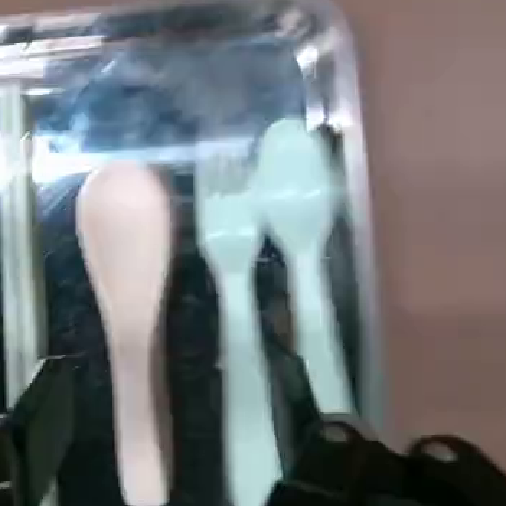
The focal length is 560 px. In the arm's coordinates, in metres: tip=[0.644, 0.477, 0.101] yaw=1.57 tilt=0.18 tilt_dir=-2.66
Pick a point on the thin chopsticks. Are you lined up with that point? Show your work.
Thin chopsticks: pixel (13, 248)
Spot straight below the gripper: (204, 312)
Offset right in the image ~ -0.084 m
Offset up in the image ~ 0.027 m
Image right, in the arm's axes = (cos(yaw), sin(yaw)) = (cos(1.57), sin(1.57)) = (0.001, 1.000)
Image up, in the arm's axes = (-sin(yaw), cos(yaw)) = (-1.000, 0.001)
Move = offset right * image right + offset up * image up = -0.084 * (0.001, 1.000) + 0.027 * (-1.000, 0.001) = (-0.027, -0.084) m
New position = tip + move = (0.644, 0.477) + (-0.027, -0.084) = (0.617, 0.393) m
Distance to move = sqrt((-0.027)**2 + (-0.084)**2) = 0.088 m
Lined up (within 0.02 m)? 0.088 >= 0.02, so no
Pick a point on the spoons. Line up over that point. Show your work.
Spoons: pixel (127, 263)
Spot straight below the gripper: (204, 312)
Offset right in the image ~ -0.030 m
Offset up in the image ~ 0.022 m
Image right, in the arm's axes = (cos(yaw), sin(yaw)) = (cos(1.57), sin(1.57)) = (0.001, 1.000)
Image up, in the arm's axes = (-sin(yaw), cos(yaw)) = (-1.000, 0.001)
Move = offset right * image right + offset up * image up = -0.030 * (0.001, 1.000) + 0.022 * (-1.000, 0.001) = (-0.022, -0.030) m
New position = tip + move = (0.644, 0.477) + (-0.022, -0.030) = (0.622, 0.447) m
Distance to move = sqrt((-0.022)**2 + (-0.030)**2) = 0.037 m
Already lined up (within 0.02 m)? 0.037 >= 0.02, so no
